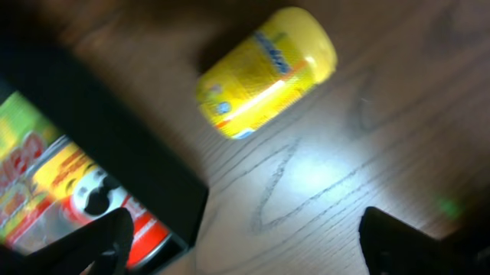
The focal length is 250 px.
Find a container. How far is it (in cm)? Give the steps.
Location: (281, 62)
Endpoints: (206, 116), (322, 29)
Size in the image = sqrt((322 - 206)^2 + (116 - 29)^2) = 145 px
Real size ≈ 9.4 cm
Depth = focal length * real size / size in the image = 250 * 9.4 / 145 = 16.2 cm
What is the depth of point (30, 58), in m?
0.167
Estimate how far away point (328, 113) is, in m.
0.222
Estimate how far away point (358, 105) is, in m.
0.219
